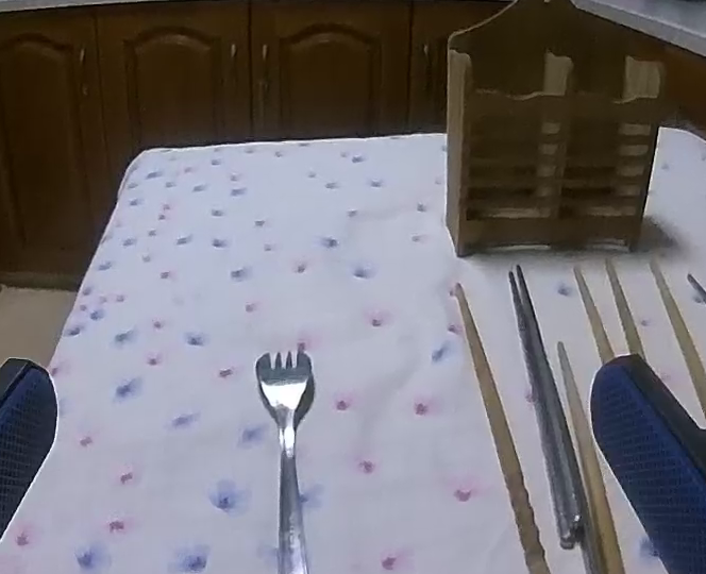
Between the point at column 552, row 274 and the point at column 271, row 51, the one that lies farther from the camera is the point at column 271, row 51.
Comparing the point at column 52, row 290 and the point at column 578, row 320, the smaller distance from the camera belongs to the point at column 578, row 320.
When the point at column 22, row 55 and the point at column 221, row 317 are compared by camera distance, the farther is the point at column 22, row 55.
From the viewpoint of this photo, the point at column 582, row 366 is thirty-seven centimetres away.
The point at column 22, row 55 and the point at column 578, row 320 are one hundred thirty-seven centimetres apart.
